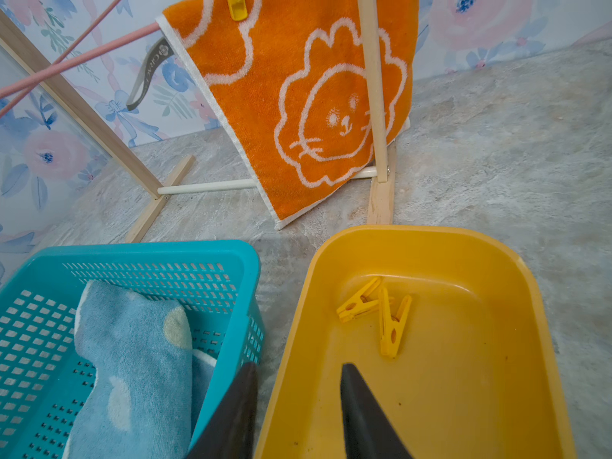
fingertips to the yellow tub at [510, 318], forward component along the gripper's pointing direction only?
=> Approximately 84 mm
How far apart sideways are the gripper tips and the yellow tub at [510, 318], and in what direction?
=> Right by 154 mm
